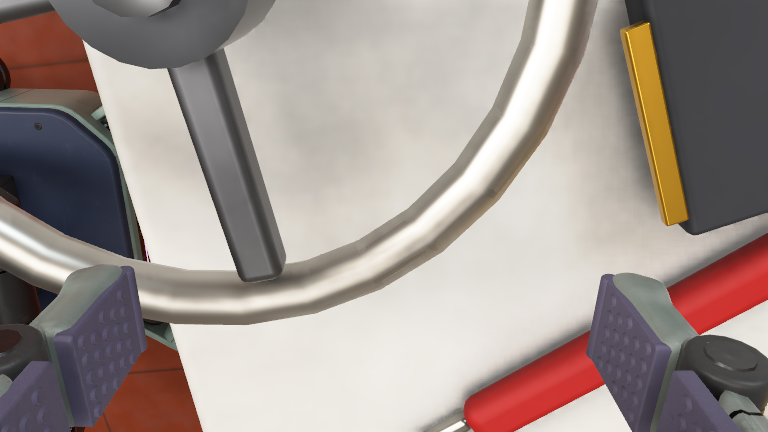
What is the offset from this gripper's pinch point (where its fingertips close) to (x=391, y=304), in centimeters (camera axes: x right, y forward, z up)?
(0.7, 10.0, -1.4)

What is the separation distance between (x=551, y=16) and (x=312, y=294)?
0.300ft

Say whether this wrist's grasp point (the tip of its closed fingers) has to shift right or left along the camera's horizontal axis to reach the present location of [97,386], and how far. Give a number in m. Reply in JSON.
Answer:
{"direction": "left", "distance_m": 0.054}

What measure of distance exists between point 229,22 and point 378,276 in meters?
0.073

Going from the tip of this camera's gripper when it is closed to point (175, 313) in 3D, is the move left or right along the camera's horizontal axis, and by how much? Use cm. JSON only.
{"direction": "left", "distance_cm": 5.4}

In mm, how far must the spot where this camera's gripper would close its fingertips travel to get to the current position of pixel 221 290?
46

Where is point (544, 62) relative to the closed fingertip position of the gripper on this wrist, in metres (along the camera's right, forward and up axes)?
(0.040, -0.005, 0.057)

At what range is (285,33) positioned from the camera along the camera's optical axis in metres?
0.195

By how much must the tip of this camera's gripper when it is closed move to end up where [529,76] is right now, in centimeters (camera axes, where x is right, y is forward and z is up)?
(3.8, -0.3, 5.4)

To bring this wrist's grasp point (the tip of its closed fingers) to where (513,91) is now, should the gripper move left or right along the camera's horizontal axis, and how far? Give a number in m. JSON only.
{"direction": "right", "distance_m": 0.034}

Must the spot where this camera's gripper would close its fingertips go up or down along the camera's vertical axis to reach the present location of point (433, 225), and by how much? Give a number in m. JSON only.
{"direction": "up", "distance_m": 0.019}

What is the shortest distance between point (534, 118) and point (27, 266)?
0.448ft

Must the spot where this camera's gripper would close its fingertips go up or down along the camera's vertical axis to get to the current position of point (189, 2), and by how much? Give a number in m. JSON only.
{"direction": "up", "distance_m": 0.065}

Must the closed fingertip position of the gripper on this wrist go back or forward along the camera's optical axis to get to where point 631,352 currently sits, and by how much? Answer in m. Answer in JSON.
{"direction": "back", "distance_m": 0.020}

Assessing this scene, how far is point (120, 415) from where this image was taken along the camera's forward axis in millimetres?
1196

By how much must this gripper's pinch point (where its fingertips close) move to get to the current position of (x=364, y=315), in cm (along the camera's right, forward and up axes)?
(-0.4, 10.3, -1.9)

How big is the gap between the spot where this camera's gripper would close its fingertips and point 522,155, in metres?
0.053

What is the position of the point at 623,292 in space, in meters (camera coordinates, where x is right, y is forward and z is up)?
(0.052, 0.126, -0.017)

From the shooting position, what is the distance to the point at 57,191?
0.678m

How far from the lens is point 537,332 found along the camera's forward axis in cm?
24.4
